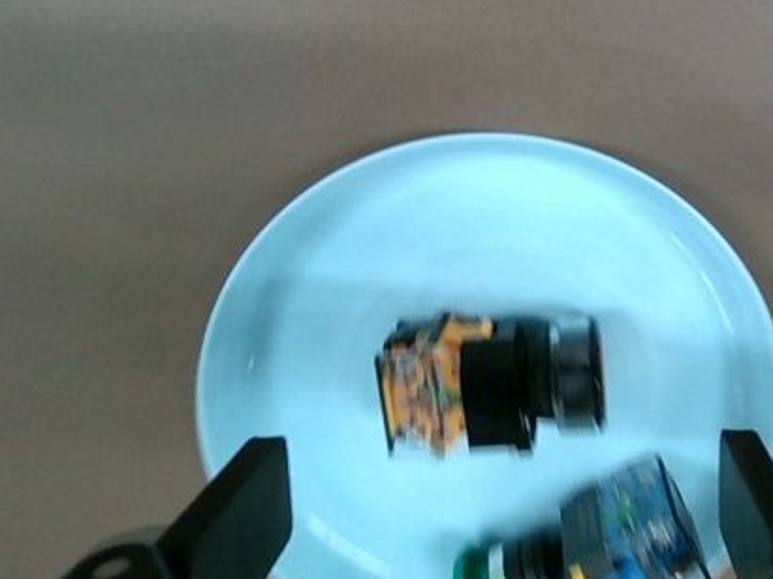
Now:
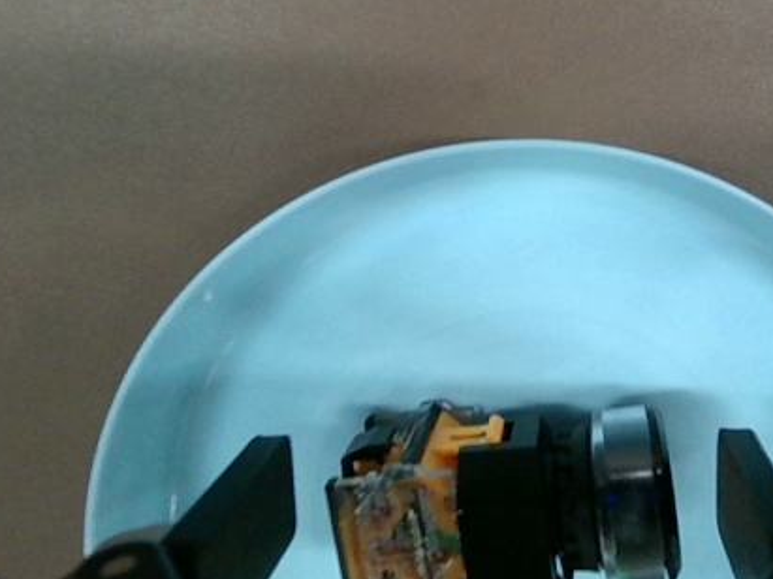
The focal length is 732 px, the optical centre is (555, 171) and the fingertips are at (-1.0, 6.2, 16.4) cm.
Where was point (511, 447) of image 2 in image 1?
[497, 342]
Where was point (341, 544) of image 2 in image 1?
[383, 396]
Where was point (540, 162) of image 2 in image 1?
[505, 150]
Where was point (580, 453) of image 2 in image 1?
[542, 346]
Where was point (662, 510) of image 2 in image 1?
[594, 383]
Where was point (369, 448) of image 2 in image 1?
[401, 339]
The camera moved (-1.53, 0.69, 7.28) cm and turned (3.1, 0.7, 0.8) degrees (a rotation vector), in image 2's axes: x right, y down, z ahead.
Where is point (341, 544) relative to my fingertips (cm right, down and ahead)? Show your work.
Match in image 1: (383, 396)
Lens distortion: small
Corrected for the turn = (383, 396) rotated by (-3.1, -0.7, -0.8) degrees = (374, 443)
Parallax in y = 443 - 544 = -101 px
Pixels from centre = 443 - 171 = 272 px
Depth = (focal length * move down - pixels from centre * move ahead) / parallax = (732 * 0.69 - 272 * 7.28) / (-101) = (505.08 - 1980.16) / (-101) = -1475.08 / (-101) = 14.6 cm
Right of the camera = (x - centre x) * depth / focal length = (341 - 555) * 14.6 / 732 = -4.3 cm
Down from the camera = (y - centre y) * depth / focal length = (544 - 171) * 14.6 / 732 = 7.4 cm
From the fingertips = (right, down, depth) - fingertips = (-4.3, 7.4, 14.6) - (-1.0, 6.2, 16.4) = (-3.3, 1.2, -1.8) cm
Between the fingers? maybe
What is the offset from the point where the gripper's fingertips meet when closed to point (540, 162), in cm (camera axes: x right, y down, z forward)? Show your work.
Match in image 1: (505, 150)
Lens distortion: small
Corrected for the turn = (505, 150) rotated by (-3.1, -0.7, -0.8) degrees = (496, 190)
Parallax in x = 496 - 540 = -44 px
Pixels from centre = 496 - 555 = -59 px
Depth = (focal length * move right - pixels from centre * move ahead) / parallax = (732 * (-1.53) - (-59) * 7.28) / (-44) = (-1119.96 - (-429.52)) / (-44) = -690.44 / (-44) = 15.7 cm
Right of the camera = (x - centre x) * depth / focal length = (540 - 555) * 15.7 / 732 = -0.3 cm
Down from the camera = (y - centre y) * depth / focal length = (162 - 171) * 15.7 / 732 = -0.2 cm
From the fingertips = (right, down, depth) - fingertips = (-0.3, -0.2, 15.7) - (-1.0, 6.2, 16.4) = (0.7, -6.4, -0.7) cm
Between the fingers? no
